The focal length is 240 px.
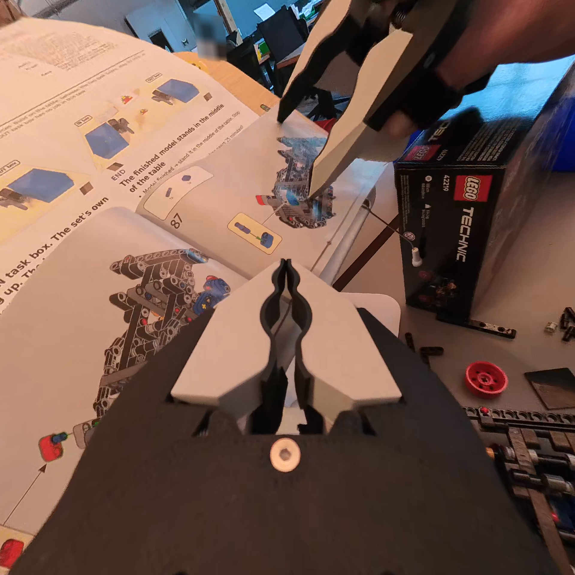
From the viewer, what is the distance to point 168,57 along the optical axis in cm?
21.8

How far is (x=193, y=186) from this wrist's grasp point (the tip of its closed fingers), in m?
0.083

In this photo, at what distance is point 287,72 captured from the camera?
238.5 centimetres

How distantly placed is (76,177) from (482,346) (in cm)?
38.9

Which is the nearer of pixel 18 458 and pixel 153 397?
pixel 153 397

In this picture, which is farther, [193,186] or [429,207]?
[429,207]

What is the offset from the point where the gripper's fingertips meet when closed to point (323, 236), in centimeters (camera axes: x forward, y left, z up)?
(2.5, -2.6, 2.2)

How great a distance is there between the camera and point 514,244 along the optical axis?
0.312m

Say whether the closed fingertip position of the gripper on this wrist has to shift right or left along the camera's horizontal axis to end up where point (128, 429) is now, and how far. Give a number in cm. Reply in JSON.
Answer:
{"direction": "left", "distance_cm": 3.8}

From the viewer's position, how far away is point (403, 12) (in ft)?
0.424

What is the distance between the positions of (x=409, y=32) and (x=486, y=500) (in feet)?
0.610

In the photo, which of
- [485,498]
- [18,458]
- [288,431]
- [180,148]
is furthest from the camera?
[288,431]

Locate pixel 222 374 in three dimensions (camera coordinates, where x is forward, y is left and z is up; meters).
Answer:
(0.069, 0.019, -0.025)

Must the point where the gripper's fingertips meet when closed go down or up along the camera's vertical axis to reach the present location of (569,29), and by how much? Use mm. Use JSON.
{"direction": "up", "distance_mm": 126}

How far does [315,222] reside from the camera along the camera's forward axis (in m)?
0.179

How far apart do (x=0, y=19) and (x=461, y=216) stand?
7610 millimetres

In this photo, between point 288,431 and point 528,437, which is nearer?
point 528,437

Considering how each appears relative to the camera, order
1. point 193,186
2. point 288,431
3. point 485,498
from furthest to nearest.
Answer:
point 288,431 > point 193,186 > point 485,498

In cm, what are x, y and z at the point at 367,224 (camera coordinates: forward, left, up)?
(45.0, -14.9, 11.8)

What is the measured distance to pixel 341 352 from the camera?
0.251 feet

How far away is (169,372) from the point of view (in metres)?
0.070

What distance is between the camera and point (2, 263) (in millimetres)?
135

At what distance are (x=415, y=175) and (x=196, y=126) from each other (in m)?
0.180

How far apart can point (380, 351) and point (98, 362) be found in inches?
5.18

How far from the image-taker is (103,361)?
120mm

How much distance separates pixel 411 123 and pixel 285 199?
0.311 feet

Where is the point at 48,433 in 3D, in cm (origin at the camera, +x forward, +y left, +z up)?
(11.2, 11.2, -6.8)
